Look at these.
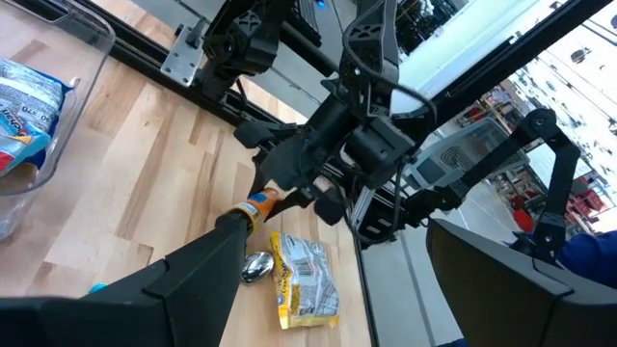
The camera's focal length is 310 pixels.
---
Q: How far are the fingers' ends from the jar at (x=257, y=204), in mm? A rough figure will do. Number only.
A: 338
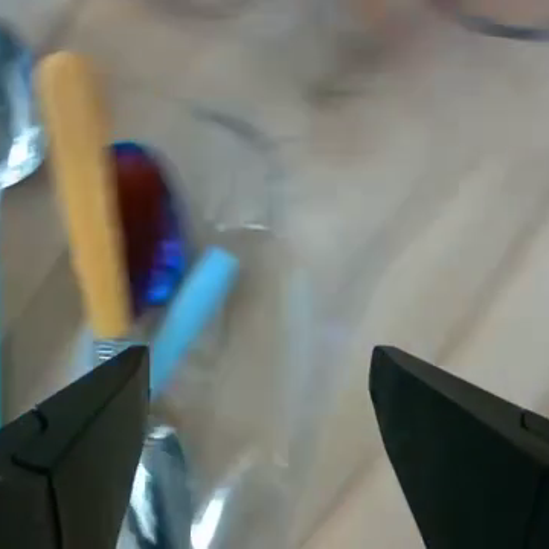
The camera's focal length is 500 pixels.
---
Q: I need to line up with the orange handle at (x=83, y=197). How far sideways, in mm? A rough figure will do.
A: left by 58
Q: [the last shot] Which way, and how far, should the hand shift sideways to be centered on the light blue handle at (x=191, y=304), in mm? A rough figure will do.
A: left by 22
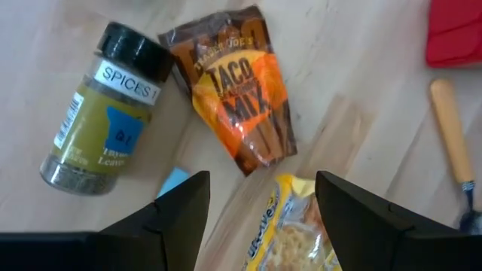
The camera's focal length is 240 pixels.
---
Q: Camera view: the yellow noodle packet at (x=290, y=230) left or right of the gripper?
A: right
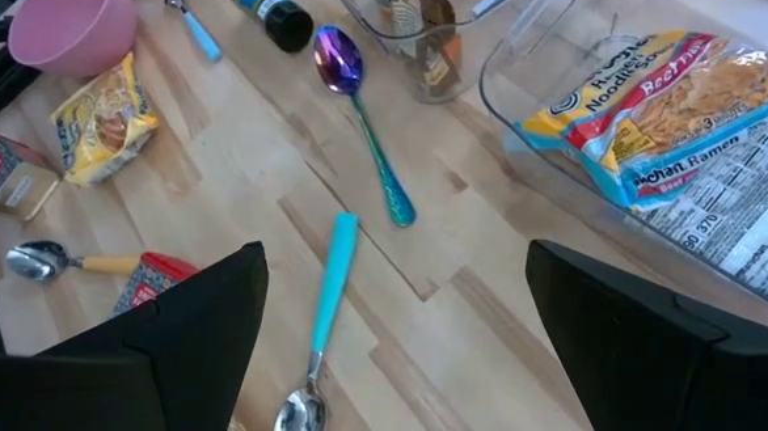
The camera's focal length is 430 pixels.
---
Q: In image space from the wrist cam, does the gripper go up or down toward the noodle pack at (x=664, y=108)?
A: up
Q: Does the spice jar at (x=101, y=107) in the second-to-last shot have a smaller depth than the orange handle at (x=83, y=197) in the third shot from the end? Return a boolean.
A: True
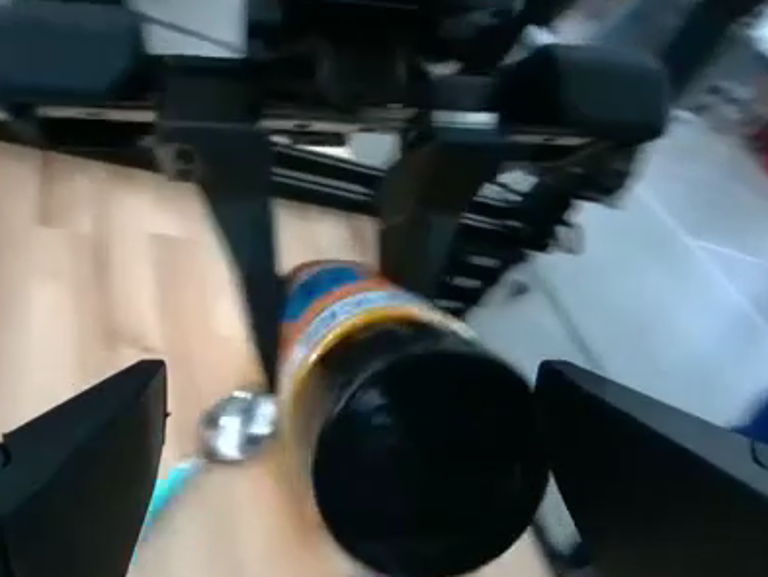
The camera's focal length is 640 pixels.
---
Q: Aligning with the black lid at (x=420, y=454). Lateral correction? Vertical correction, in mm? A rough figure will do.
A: right by 10 and down by 8
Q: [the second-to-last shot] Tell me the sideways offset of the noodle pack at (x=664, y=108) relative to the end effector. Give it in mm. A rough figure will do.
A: right by 164
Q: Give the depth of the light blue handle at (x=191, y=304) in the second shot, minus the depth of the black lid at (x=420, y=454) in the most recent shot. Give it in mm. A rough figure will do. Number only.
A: 98
